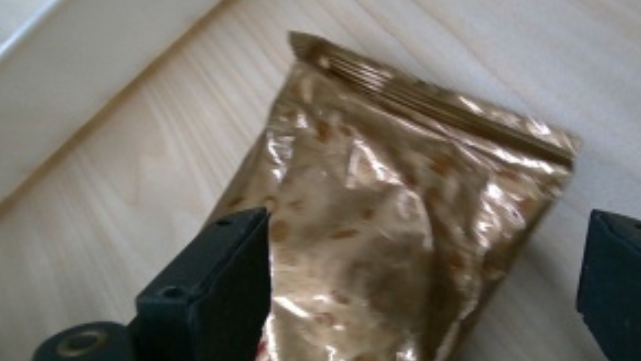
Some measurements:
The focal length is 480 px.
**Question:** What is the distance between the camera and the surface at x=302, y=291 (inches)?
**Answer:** 4.5 inches

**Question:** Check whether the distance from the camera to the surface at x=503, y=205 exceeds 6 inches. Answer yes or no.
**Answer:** no

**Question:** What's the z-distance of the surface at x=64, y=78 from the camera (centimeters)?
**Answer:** 20.2 centimeters

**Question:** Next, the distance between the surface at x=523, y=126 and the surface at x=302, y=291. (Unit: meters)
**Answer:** 0.076 meters

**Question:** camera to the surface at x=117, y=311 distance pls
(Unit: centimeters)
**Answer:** 19.1 centimeters

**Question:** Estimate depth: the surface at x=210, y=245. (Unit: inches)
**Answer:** 3.3 inches

